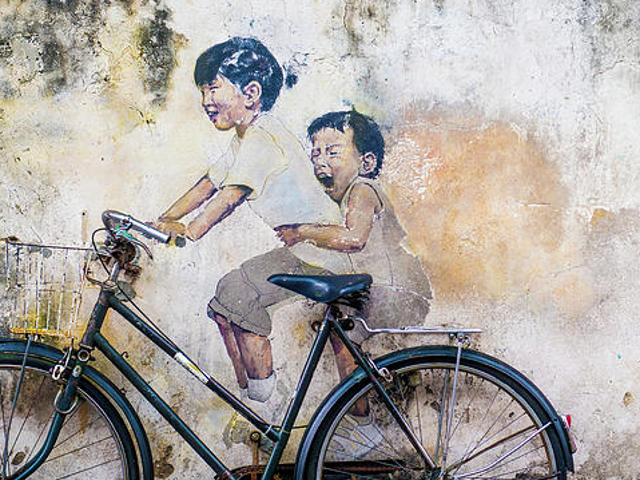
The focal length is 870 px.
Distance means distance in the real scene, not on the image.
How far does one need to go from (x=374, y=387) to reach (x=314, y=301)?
0.42 m

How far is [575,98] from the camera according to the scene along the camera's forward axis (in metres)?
3.60

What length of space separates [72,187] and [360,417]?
4.94 ft

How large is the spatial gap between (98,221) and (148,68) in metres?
0.65

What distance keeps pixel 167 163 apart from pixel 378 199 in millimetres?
872

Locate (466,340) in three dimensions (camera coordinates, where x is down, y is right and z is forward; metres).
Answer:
(0.42, 0.61, 3.59)

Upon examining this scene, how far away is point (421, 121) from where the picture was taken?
142 inches

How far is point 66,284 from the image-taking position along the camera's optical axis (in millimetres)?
3587

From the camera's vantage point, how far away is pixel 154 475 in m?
3.60

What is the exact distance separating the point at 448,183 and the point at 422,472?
118 cm

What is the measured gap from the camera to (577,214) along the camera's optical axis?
142 inches

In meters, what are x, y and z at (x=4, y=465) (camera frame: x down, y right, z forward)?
(0.88, -1.23, 3.45)

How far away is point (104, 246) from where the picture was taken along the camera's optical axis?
3.47m

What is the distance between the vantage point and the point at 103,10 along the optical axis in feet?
11.8

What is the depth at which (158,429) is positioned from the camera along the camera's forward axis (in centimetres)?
361

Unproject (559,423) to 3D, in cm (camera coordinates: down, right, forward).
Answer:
(73, 95, 343)

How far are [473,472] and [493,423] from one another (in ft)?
0.73

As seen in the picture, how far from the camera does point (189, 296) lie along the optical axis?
11.8ft
